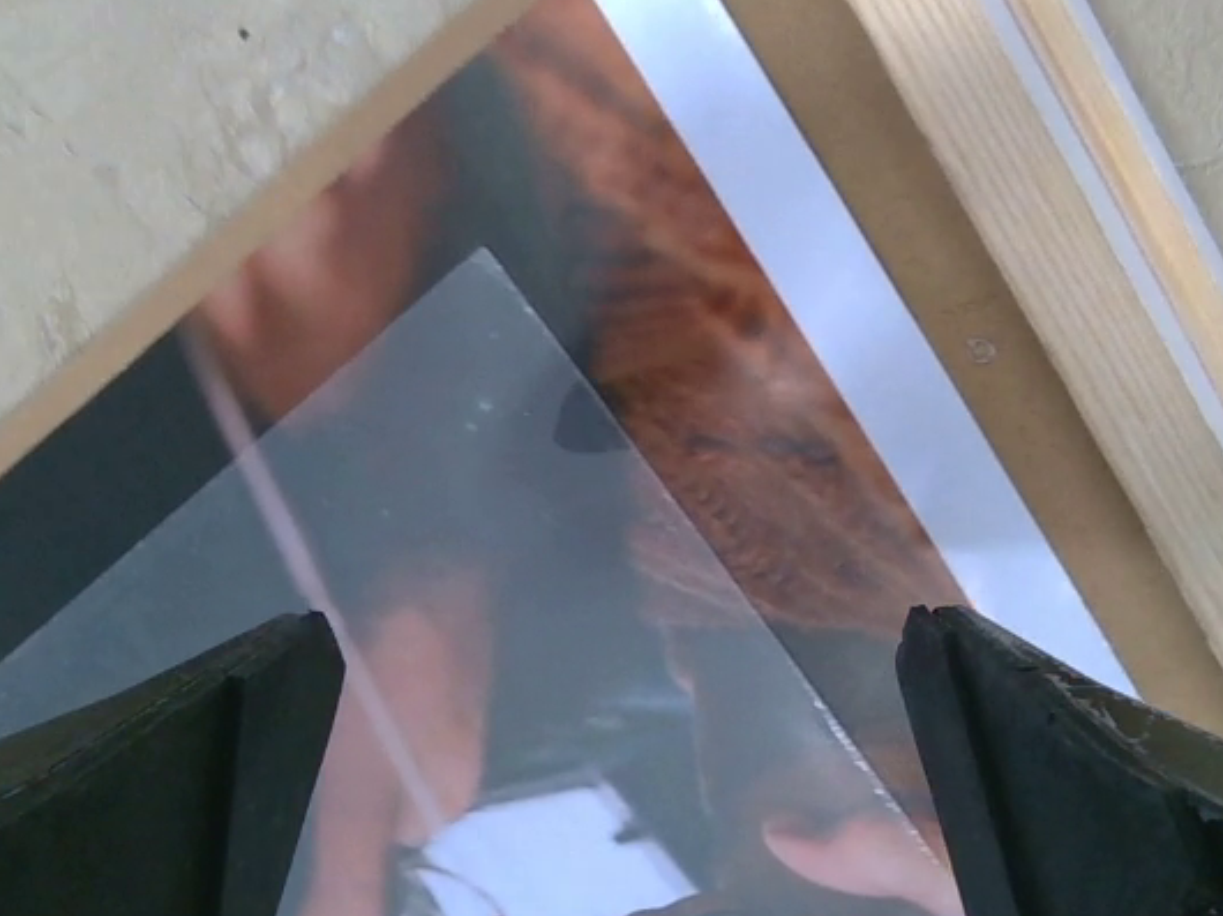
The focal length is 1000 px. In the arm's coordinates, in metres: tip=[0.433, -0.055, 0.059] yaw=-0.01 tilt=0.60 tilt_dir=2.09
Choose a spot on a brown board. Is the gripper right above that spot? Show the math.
Brown board: pixel (979, 361)
Where the gripper would land: (692, 545)
Offset right in the picture ≈ 0.046 m
Offset up in the picture ≈ 0.036 m
Picture right, in the arm's axes = (cos(yaw), sin(yaw)) = (cos(-0.01), sin(-0.01)) = (1.000, -0.010)
Picture up, in the arm's axes = (-sin(yaw), cos(yaw)) = (0.010, 1.000)
Move = offset right × picture right + offset up × picture up = 0.046 × (1.000, -0.010) + 0.036 × (0.010, 1.000) = (0.046, 0.036) m
Target = tip + move = (0.433, -0.055) + (0.046, 0.036) = (0.479, -0.019) m
Distance to move = √(0.046² + 0.036²) = 0.058 m
Lined up (within 0.02 m)? 0.058 ≥ 0.02, so no
